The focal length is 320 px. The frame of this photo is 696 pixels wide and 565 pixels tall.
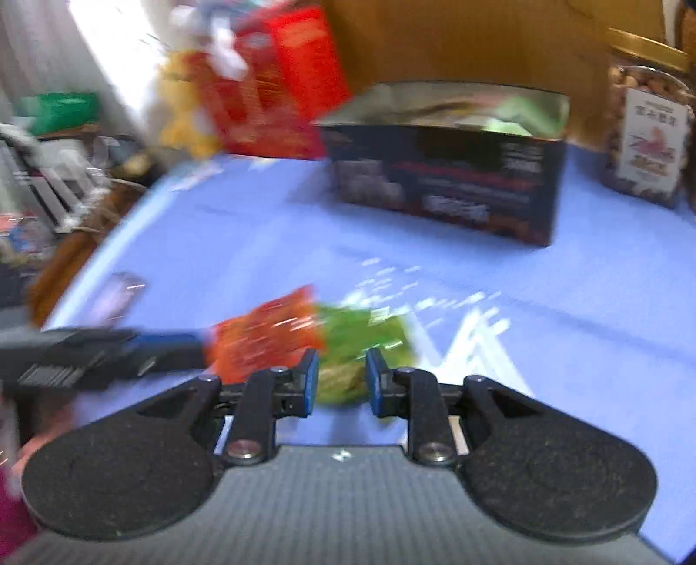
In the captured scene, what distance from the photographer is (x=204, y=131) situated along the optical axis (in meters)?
0.488

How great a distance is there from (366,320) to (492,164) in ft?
0.423

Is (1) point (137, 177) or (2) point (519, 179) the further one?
(1) point (137, 177)

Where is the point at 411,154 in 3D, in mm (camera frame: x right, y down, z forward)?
(52, -89, 217)

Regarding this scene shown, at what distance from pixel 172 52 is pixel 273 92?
46.7 cm

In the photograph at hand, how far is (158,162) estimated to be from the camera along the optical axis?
65.2 cm

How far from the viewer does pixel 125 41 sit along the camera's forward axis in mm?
453

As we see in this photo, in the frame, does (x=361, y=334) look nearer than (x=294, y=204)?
Yes

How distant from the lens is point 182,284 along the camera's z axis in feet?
0.989

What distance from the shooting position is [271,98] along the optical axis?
354mm

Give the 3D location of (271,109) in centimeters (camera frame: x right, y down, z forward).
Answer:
(-8.6, -21.6, 36.7)

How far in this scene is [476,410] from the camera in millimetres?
77

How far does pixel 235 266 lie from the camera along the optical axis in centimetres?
28.9

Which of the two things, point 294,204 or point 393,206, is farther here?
point 294,204

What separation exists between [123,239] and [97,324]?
0.614 ft

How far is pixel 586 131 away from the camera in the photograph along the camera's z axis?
263mm

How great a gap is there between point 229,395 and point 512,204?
0.653 feet
